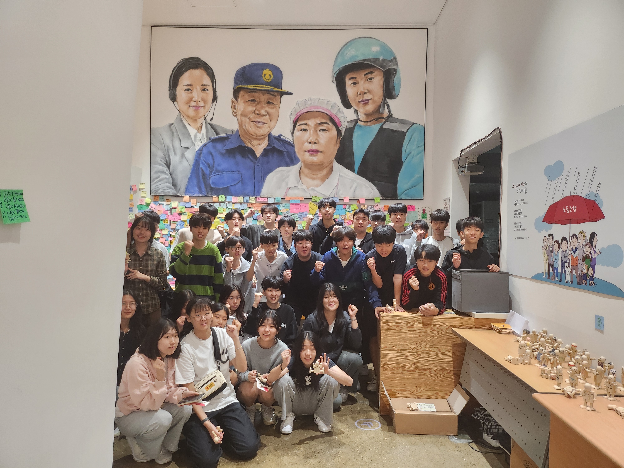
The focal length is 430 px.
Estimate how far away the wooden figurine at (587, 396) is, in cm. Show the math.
Endpoints: (588, 383), (586, 410)
Real size ~ 11.9 cm
Size in the image = sqrt((588 - 586)**2 + (410 - 383)**2) = 27 px
Distance = focal length * real size / size in the image = 430 * 11.9 / 27 = 189.5 cm
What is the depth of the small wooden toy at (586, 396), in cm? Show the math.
Endpoints: (588, 382), (587, 410)
Real size ~ 12.0 cm
Size in the image = sqrt((588 - 587)**2 + (410 - 382)**2) = 28 px
Distance = focal length * real size / size in the image = 430 * 12.0 / 28 = 184.3 cm
